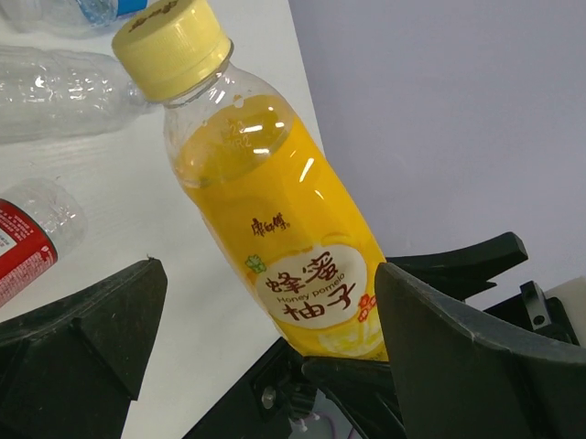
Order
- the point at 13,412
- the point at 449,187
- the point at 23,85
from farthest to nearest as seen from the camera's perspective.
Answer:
the point at 449,187 > the point at 23,85 > the point at 13,412

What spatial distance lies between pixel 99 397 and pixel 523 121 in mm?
701

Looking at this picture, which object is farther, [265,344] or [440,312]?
[265,344]

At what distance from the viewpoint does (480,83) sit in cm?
63.8

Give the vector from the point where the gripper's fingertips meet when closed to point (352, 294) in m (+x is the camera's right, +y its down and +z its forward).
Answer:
(0.035, 0.014, 0.022)

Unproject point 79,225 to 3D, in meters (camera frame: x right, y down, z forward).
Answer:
(-0.165, 0.005, 0.300)

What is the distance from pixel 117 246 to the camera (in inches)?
15.16

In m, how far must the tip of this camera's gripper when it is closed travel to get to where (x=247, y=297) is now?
0.403

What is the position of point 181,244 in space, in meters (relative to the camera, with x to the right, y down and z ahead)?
(-0.128, 0.029, 0.451)

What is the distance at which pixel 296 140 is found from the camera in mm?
149

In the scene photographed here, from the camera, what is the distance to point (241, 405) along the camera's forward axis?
50.7 cm

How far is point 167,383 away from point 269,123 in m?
0.369

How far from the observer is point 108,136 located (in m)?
0.385

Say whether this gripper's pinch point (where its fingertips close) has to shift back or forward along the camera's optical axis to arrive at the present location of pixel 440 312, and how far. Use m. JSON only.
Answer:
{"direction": "back", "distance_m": 0.057}

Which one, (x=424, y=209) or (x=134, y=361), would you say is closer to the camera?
(x=134, y=361)

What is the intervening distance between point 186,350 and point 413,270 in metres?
0.295

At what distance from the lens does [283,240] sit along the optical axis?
0.507ft

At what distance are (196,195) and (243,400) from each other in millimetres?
432

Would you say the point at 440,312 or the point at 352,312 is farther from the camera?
the point at 352,312

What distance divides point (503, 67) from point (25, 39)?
0.625 meters

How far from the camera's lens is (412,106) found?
2.287 feet

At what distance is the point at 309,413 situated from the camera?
2.009 feet

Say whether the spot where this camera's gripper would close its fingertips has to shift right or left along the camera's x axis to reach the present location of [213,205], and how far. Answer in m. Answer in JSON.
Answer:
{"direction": "left", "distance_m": 0.022}

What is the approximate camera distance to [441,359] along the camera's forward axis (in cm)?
8.6

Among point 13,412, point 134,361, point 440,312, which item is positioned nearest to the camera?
point 13,412

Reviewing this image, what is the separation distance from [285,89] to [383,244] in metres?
0.368

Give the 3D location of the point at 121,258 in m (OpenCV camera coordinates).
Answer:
(-0.171, 0.039, 0.388)
